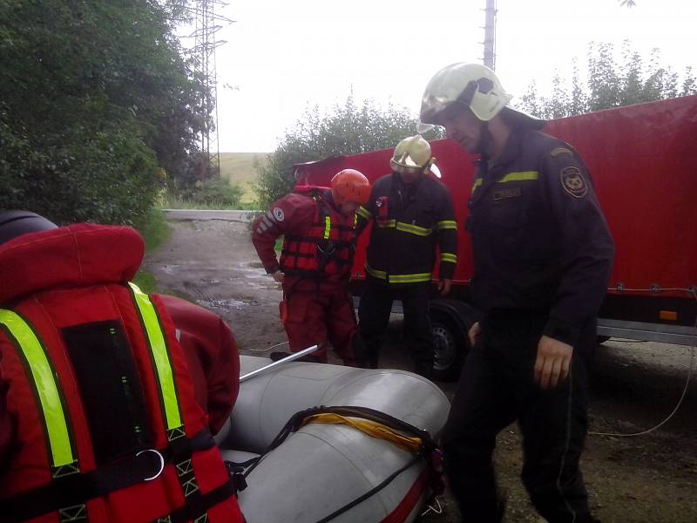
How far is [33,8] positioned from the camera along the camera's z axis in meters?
5.60

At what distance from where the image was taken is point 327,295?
4.36 meters

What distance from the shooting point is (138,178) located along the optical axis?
10.5m

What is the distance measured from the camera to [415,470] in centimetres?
255

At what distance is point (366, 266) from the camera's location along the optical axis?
474 cm

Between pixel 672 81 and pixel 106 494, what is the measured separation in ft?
39.6

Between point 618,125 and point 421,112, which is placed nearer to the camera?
point 421,112

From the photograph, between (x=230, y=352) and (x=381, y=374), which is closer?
(x=230, y=352)

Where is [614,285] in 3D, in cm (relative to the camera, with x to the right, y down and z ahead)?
(194, 17, 439)

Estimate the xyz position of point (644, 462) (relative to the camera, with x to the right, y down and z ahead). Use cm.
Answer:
(180, 122, 366)

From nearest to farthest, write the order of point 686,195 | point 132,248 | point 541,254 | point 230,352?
1. point 132,248
2. point 230,352
3. point 541,254
4. point 686,195

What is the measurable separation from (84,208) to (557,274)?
6.28 m

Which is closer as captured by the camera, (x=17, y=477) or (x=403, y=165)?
(x=17, y=477)

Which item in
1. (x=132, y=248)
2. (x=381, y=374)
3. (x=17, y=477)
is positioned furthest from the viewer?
(x=381, y=374)

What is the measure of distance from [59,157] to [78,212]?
79cm

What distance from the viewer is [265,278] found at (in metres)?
11.6

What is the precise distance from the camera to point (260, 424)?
3.11 metres

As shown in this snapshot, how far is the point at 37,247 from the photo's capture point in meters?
1.28

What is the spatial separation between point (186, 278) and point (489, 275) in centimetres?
937

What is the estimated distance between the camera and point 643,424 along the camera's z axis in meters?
4.31

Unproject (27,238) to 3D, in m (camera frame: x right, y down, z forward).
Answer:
(-0.70, -0.05, 1.30)

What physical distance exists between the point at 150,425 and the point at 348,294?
325 centimetres

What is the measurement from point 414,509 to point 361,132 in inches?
445
